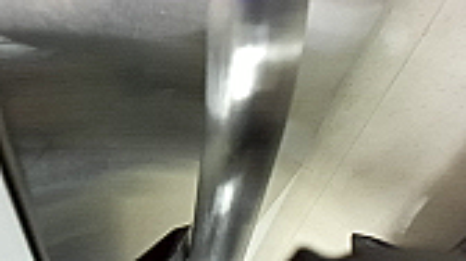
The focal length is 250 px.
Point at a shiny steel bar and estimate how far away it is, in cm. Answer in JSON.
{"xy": [256, 26], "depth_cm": 8.2}
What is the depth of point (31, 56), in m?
0.091
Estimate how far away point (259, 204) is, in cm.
11.8
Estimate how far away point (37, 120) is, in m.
0.102
